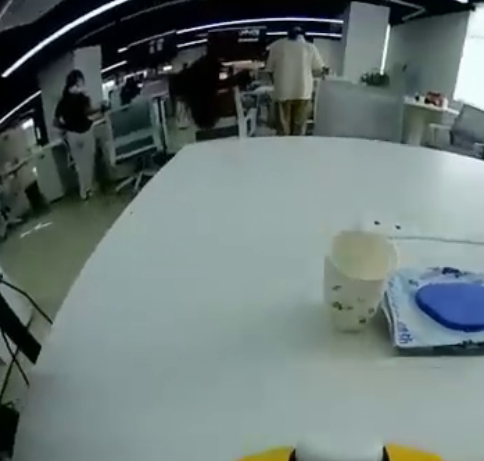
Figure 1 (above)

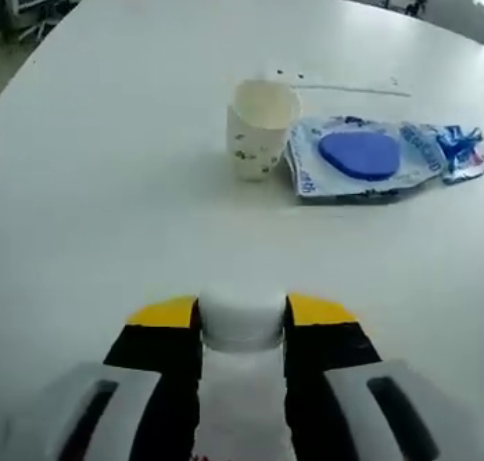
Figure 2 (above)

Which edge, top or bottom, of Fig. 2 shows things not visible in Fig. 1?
Bottom
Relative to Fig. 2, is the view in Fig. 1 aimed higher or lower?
Higher
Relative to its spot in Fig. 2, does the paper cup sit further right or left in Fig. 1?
Right
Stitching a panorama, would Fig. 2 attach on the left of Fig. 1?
No
